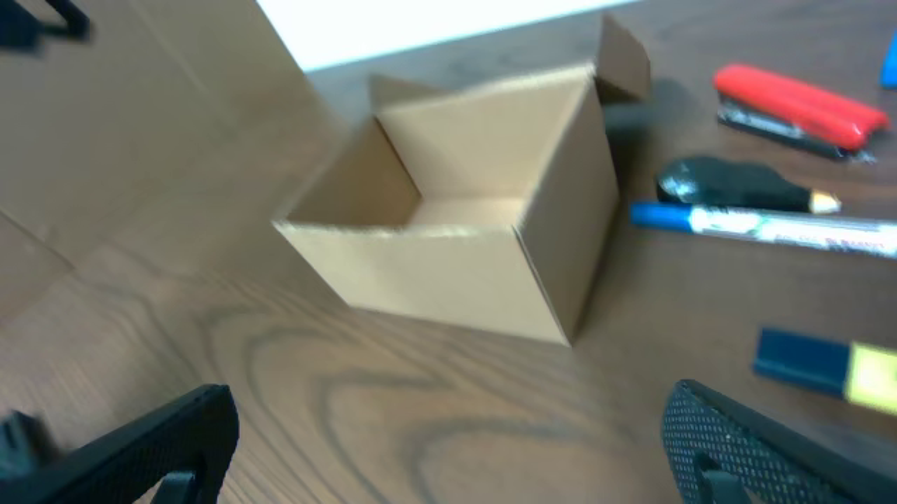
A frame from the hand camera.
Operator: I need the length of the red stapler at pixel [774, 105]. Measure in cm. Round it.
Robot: 10
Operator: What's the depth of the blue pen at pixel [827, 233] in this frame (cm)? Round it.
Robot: 24
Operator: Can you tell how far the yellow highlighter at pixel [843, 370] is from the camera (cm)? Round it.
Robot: 19
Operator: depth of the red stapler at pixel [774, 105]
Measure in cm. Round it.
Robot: 29
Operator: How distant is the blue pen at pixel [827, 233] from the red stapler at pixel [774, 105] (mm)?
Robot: 102
